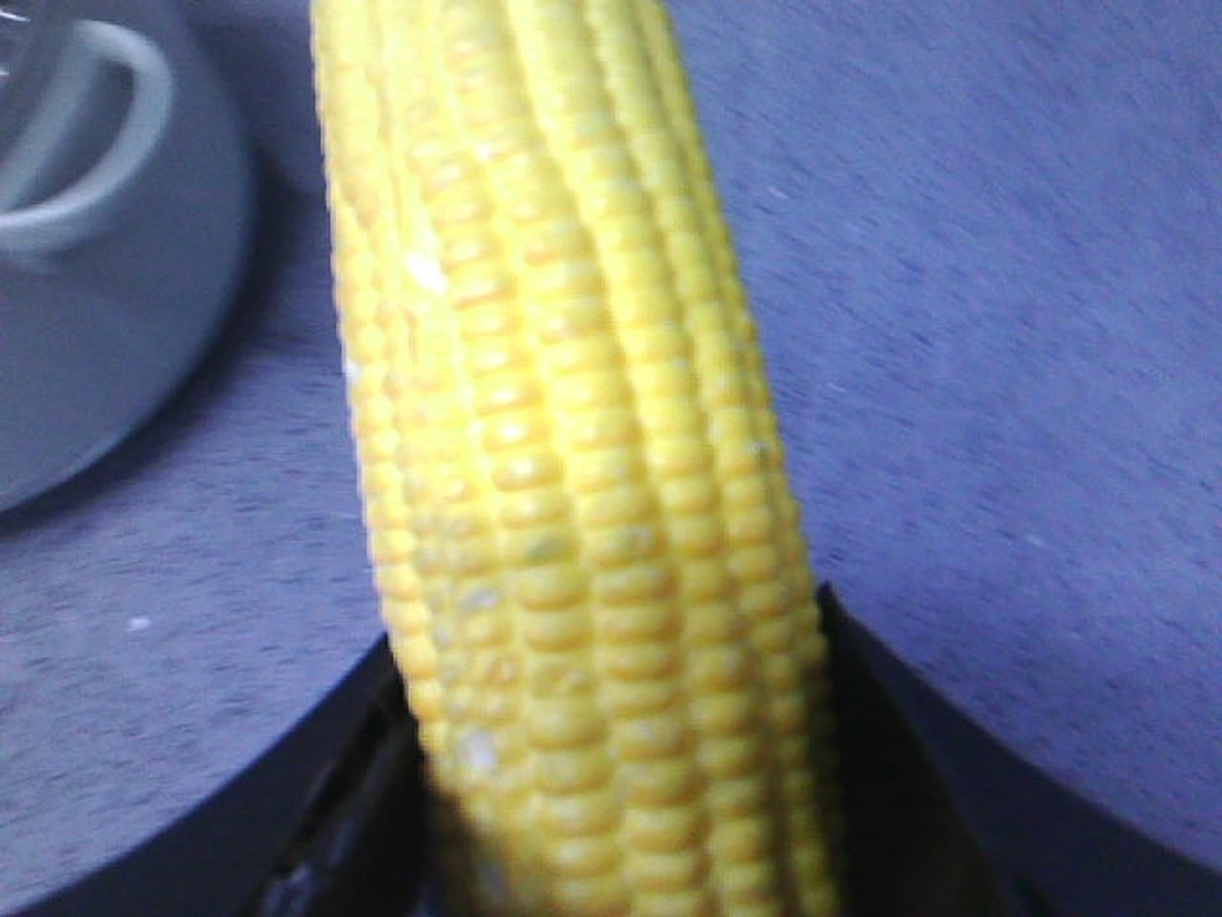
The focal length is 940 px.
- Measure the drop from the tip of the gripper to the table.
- roughly 19.8 cm
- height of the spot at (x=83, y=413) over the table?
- roughly 5.4 cm
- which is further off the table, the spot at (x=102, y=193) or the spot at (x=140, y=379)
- the spot at (x=102, y=193)
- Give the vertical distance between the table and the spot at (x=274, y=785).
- roughly 23.6 cm
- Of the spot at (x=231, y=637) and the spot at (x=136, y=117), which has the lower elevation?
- the spot at (x=231, y=637)
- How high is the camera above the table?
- roughly 31.7 cm
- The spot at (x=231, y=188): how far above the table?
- roughly 6.1 cm
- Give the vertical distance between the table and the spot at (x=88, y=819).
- roughly 0.0 cm
